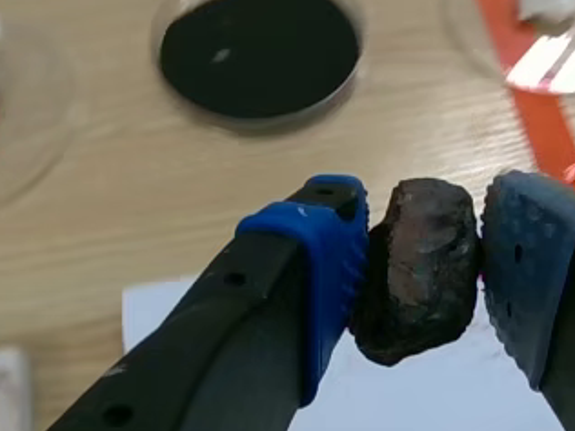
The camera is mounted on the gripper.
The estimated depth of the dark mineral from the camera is 13.5 centimetres.
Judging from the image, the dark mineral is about 3.6 centimetres long.
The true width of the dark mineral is 2.1 centimetres.
